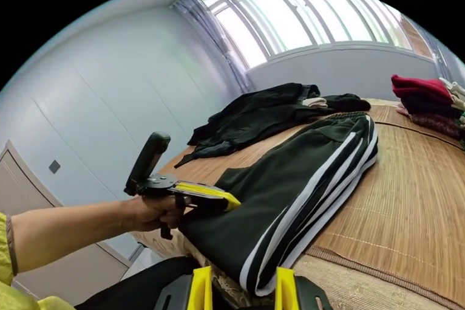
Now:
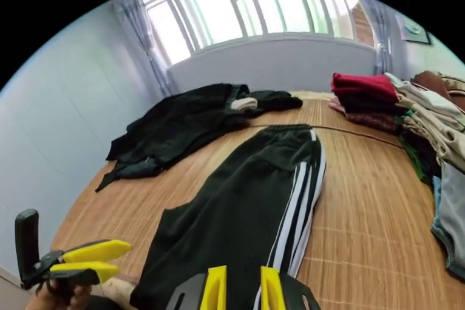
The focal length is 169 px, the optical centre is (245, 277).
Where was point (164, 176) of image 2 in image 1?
[236, 154]
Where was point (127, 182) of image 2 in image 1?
[204, 159]
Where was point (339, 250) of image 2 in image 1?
[385, 204]
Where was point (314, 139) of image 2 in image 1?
[368, 119]
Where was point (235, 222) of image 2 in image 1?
[285, 172]
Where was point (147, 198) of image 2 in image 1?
[218, 168]
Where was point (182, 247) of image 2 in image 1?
[234, 190]
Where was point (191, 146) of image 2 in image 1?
[263, 132]
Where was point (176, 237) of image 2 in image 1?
[232, 185]
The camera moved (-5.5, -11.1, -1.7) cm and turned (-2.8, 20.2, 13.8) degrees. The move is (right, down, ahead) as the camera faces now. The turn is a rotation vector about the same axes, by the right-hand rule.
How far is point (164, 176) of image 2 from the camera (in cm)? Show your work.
Same point in image 1: (236, 154)
Lens distortion: too large to triangulate
Estimated depth ≈ 48.7 cm
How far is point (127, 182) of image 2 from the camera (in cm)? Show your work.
Same point in image 1: (204, 159)
Lens distortion: too large to triangulate
Estimated depth ≈ 57.5 cm
